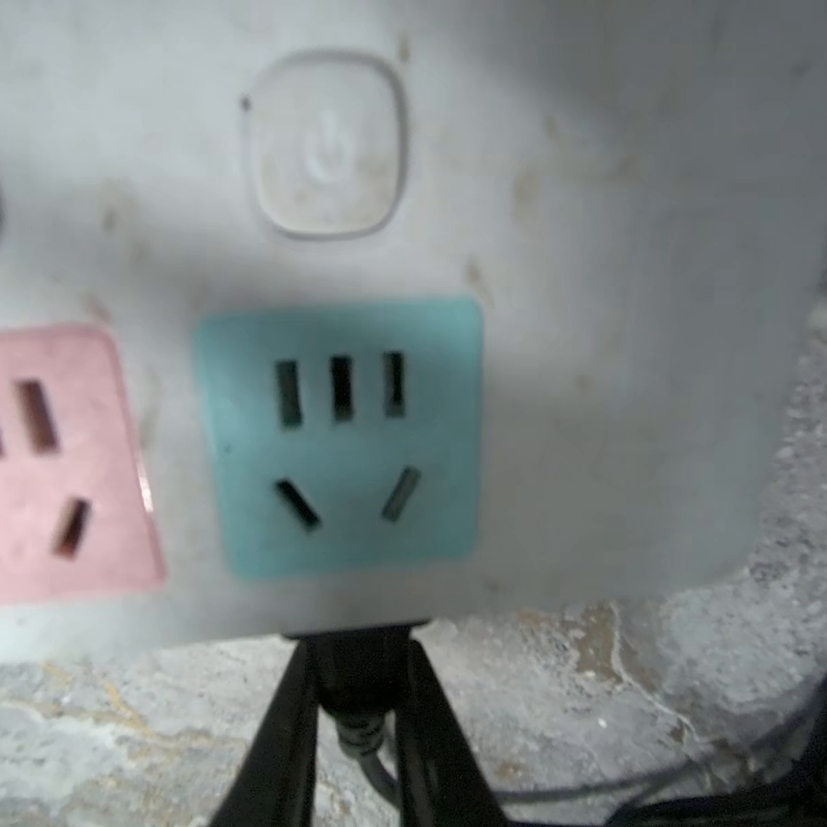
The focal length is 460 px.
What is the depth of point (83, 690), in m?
0.104
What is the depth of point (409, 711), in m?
0.074
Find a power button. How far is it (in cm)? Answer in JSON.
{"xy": [322, 142], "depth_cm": 5.1}
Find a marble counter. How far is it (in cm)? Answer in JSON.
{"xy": [7, 743], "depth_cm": 10.6}
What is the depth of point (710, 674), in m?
0.121
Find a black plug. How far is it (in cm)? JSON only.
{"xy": [355, 679], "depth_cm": 7.8}
